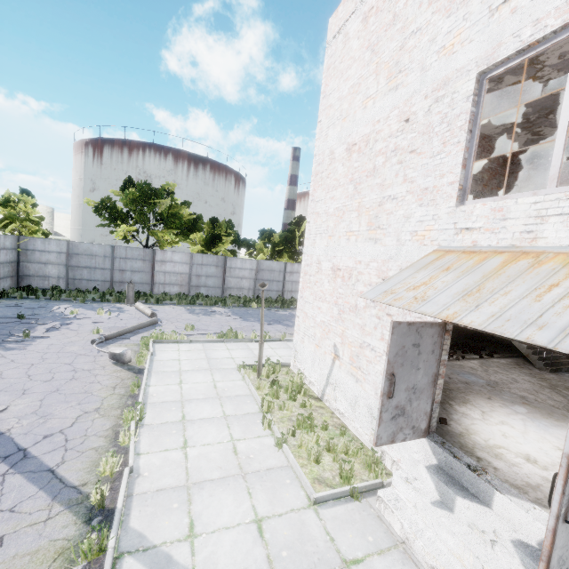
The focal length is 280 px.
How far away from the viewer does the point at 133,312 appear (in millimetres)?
16953

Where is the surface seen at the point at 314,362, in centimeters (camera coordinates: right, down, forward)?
(97, 254, 929)

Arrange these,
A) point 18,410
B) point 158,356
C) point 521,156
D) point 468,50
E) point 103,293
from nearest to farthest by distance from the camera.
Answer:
point 468,50
point 18,410
point 158,356
point 521,156
point 103,293

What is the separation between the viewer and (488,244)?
442 cm

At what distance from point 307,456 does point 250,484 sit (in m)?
1.37

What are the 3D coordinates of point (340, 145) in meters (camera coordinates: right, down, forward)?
(1.71, -4.21, 8.61)

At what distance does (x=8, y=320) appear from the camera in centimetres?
1291

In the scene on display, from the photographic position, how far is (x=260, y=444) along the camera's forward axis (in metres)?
6.36

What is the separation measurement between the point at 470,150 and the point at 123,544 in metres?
8.12

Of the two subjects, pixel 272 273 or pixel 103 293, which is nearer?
pixel 103 293

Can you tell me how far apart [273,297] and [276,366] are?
57.1 feet

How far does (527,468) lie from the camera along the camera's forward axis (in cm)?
468

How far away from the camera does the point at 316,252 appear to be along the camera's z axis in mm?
9656

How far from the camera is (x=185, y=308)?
19.5 m

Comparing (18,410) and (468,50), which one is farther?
(18,410)

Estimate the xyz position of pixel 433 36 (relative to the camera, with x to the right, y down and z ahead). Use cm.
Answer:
(296, -494, 566)

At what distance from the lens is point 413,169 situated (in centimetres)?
591

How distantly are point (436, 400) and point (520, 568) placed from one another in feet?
7.35

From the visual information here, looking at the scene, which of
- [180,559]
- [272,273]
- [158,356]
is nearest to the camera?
[180,559]

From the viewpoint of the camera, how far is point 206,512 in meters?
4.59

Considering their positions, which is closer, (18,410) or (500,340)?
(18,410)

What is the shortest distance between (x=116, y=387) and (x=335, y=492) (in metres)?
6.58

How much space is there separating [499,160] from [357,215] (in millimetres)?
10753
